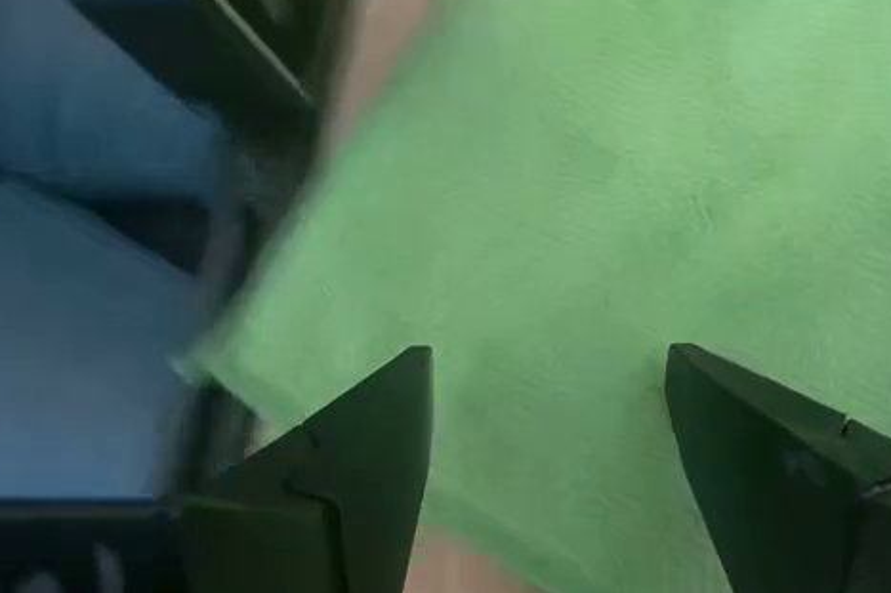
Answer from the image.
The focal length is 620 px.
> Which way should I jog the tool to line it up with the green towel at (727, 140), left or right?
Right
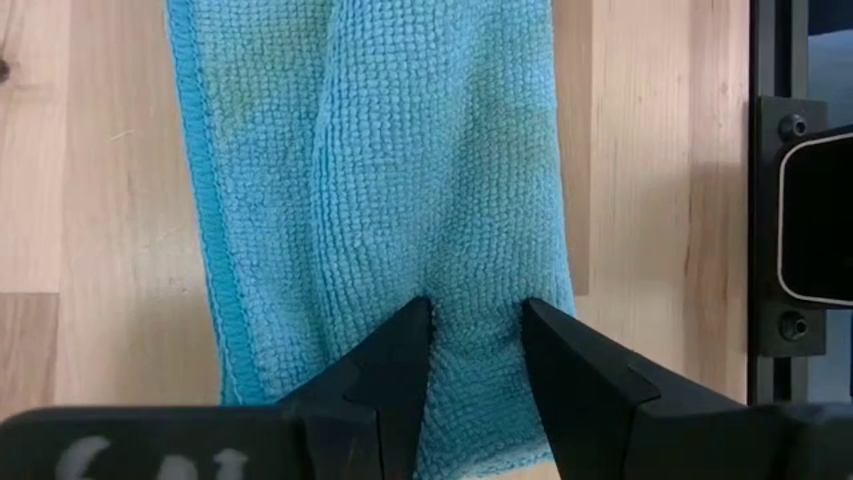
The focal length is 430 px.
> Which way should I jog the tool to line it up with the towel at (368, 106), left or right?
Left
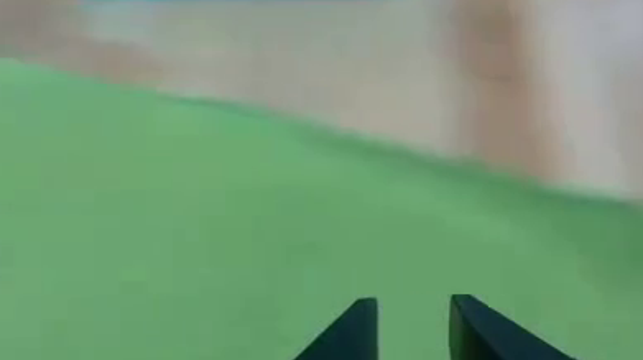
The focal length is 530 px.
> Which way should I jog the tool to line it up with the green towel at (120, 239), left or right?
Left
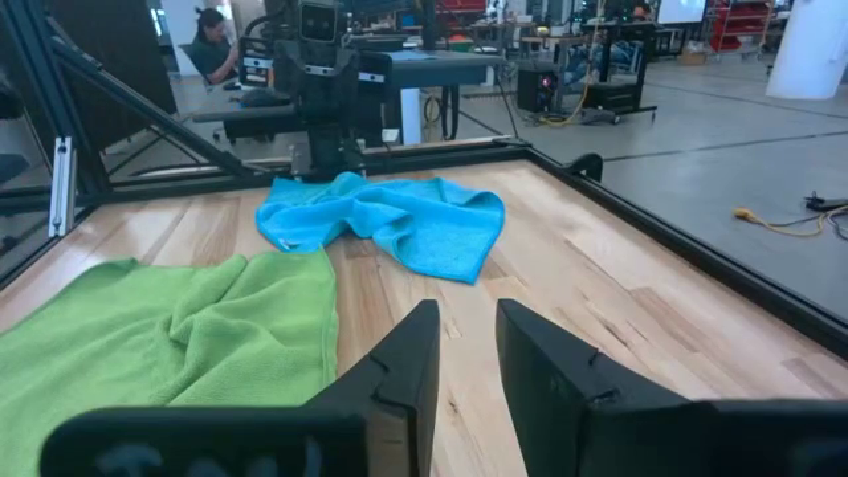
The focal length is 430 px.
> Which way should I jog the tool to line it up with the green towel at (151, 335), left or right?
Left
